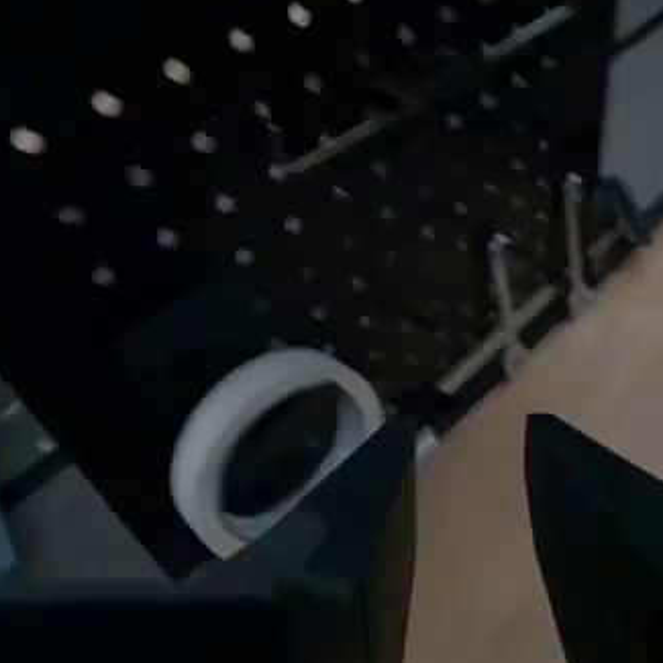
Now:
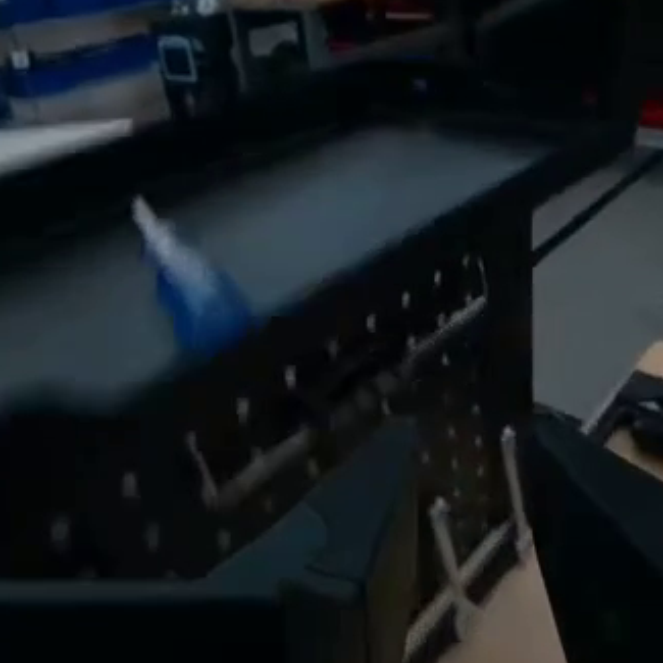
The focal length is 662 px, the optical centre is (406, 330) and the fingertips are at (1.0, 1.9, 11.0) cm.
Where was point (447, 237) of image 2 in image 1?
out of view
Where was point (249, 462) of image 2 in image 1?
[317, 146]
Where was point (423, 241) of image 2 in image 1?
out of view
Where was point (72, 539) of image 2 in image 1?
[149, 187]
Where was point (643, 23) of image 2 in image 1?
out of view
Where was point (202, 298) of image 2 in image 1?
out of view
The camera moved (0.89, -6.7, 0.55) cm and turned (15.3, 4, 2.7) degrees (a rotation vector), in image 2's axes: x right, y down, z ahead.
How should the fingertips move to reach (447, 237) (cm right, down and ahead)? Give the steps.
Same point in image 1: out of view, so can't triangulate
Depth ≈ 26.5 cm
Right of the camera = (x - centre x) * depth / focal length = (447 - 406) * 26.5 / 662 = 1.6 cm
Down from the camera = (y - centre y) * depth / focal length = (237 - 330) * 26.5 / 662 = -3.7 cm
Offset = (right, down, depth) - fingertips = (1.6, -3.7, 26.5) - (1.0, 1.9, 11.0) = (0.6, -5.6, 15.5) cm
Between the fingers? no
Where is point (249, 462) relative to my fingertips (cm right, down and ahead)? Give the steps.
Same point in image 1: (317, 146)
Lens distortion: small
With the camera's turn undone = (317, 146) rotated by (-15.3, -4, -2.7) degrees = (269, 332)
Disparity in y = 332 - 462 = -130 px
Pixels from centre = 332 - 330 = 2 px
Depth = (focal length * move down - pixels from centre * move ahead) / disparity = (662 * (-6.7) - 2 * 0.55) / (-130) = (-4435.4 - 1.1) / (-130) = -4436.5 / (-130) = 34.1 cm
Right of the camera = (x - centre x) * depth / focal length = (249 - 406) * 34.1 / 662 = -8.1 cm
Down from the camera = (y - centre y) * depth / focal length = (462 - 330) * 34.1 / 662 = 6.8 cm
Offset = (right, down, depth) - fingertips = (-8.1, 6.8, 34.1) - (1.0, 1.9, 11.0) = (-9.1, 4.9, 23.1) cm
Between the fingers? no
